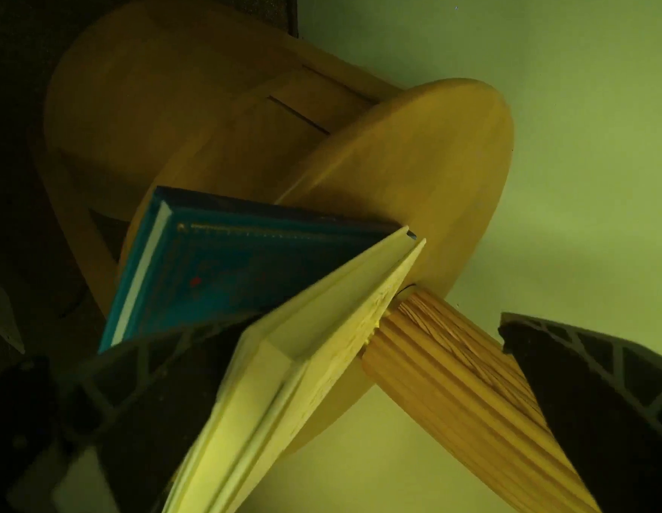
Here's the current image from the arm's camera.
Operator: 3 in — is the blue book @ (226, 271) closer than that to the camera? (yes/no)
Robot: No.
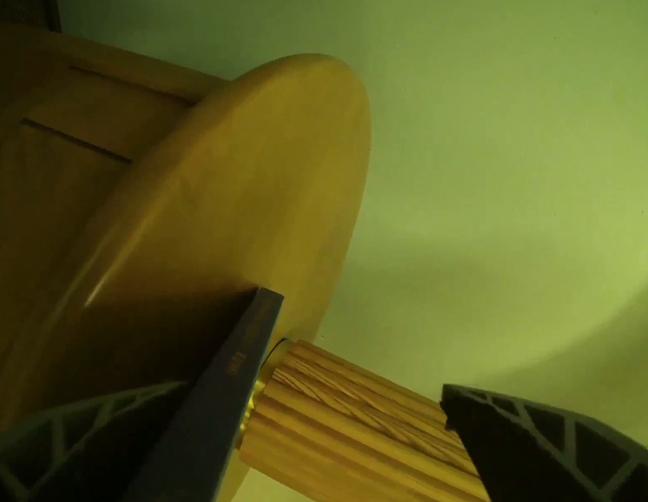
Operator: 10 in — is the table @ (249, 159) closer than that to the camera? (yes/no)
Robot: Yes.
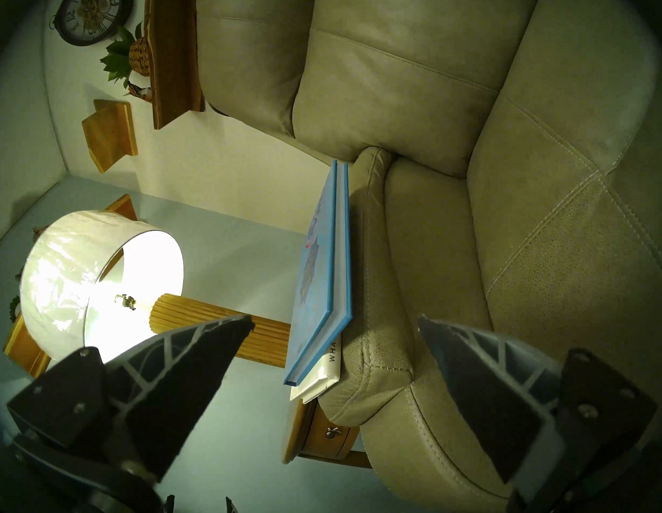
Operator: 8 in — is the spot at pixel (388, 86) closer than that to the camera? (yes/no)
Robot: No.
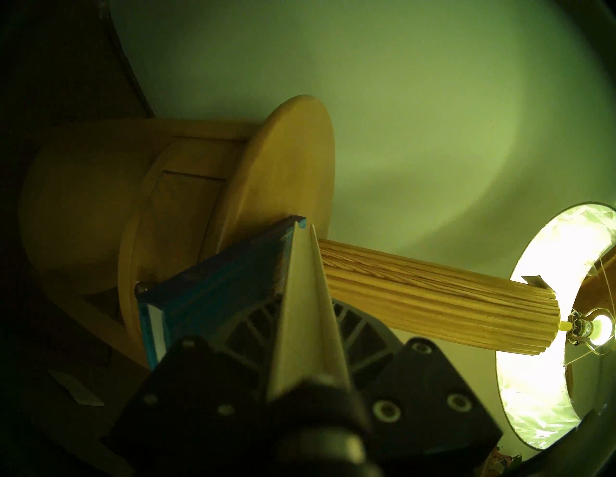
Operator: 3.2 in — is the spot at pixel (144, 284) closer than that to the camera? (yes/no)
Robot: No.
